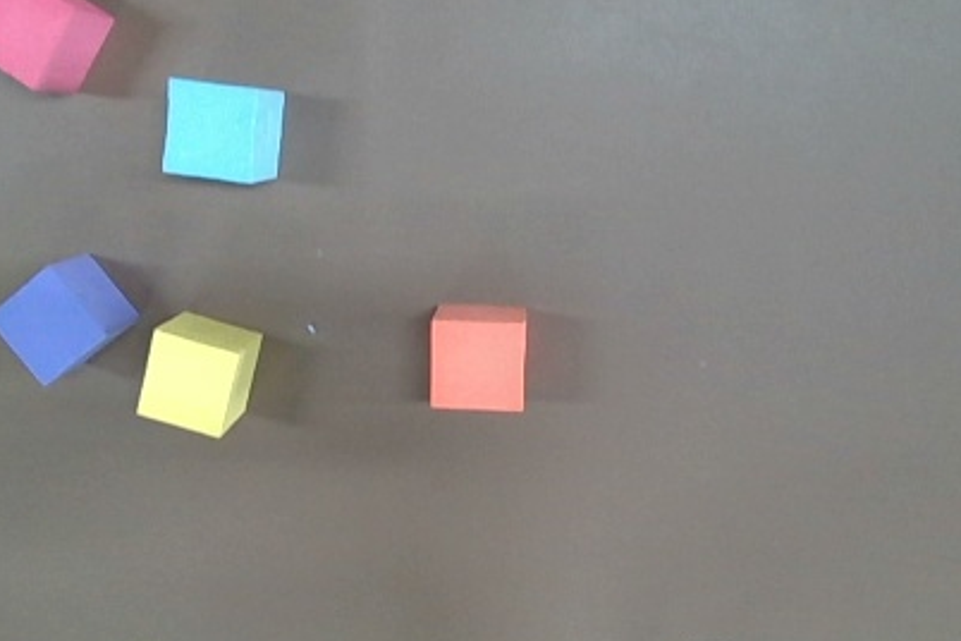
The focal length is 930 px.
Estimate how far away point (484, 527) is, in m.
0.70
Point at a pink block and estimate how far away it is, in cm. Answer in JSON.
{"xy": [29, 25], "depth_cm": 57.8}
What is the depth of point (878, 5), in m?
0.60
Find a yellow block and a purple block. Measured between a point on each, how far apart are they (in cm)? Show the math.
Yellow block: pixel (199, 367), depth ≈ 61.9 cm
Purple block: pixel (63, 319), depth ≈ 61.9 cm
Difference across the image ≈ 9.7 cm
Depth difference = 61.9 - 61.9 = 0.0 cm
Total distance = √(difference across the image² + depth difference²) = √(9.7² + 0.0²) = 9.7 cm
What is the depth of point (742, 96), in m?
0.62
